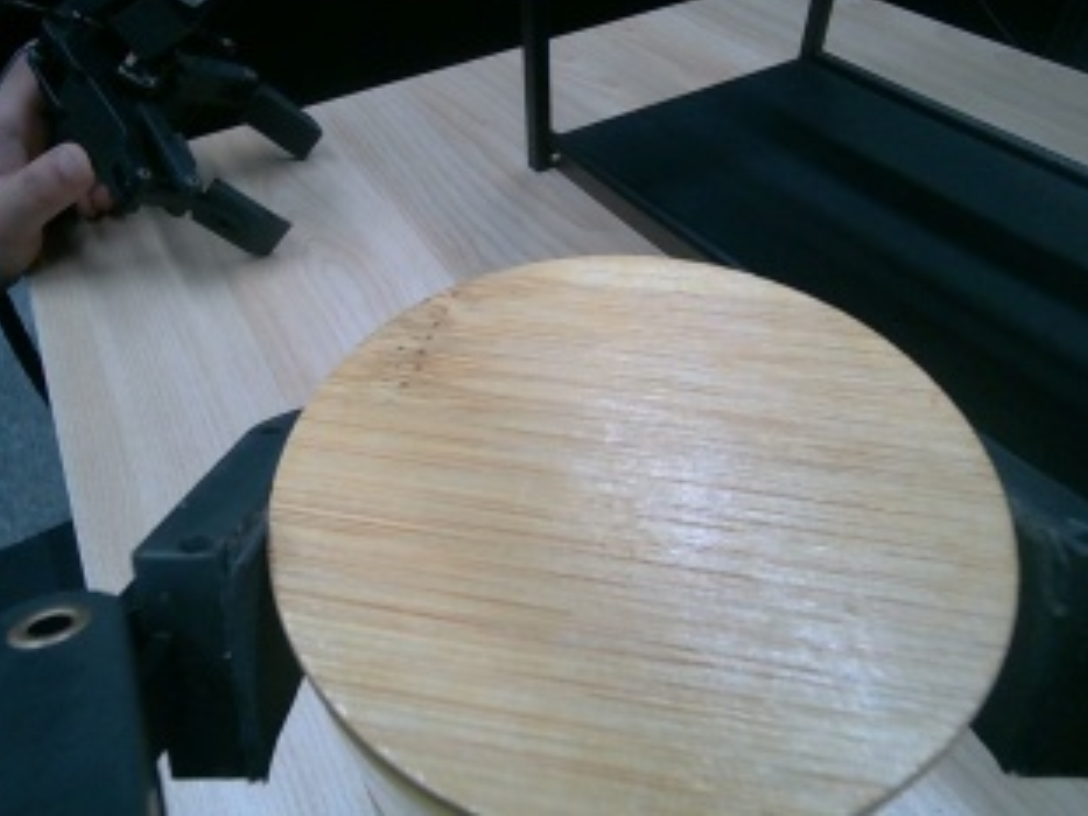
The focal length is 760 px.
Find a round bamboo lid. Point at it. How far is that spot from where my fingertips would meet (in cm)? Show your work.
Where the fingertips would meet: pixel (583, 454), depth: about 11.2 cm
Round bamboo lid: pixel (641, 523), depth: about 6.3 cm
Ahead = object depth - fingertip depth = 6.3 - 11.2 = -4.9 cm
Right of the fingertips: about 0.1 cm
Down from the fingertips: about 0.2 cm
Straight-line distance = sqrt(ahead^2 + right^2 + down^2) = sqrt((-4.9)^2 + 0.1^2 + 0.2^2) = 4.9 cm
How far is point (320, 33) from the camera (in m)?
1.24
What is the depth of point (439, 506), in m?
0.07
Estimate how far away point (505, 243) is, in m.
0.37
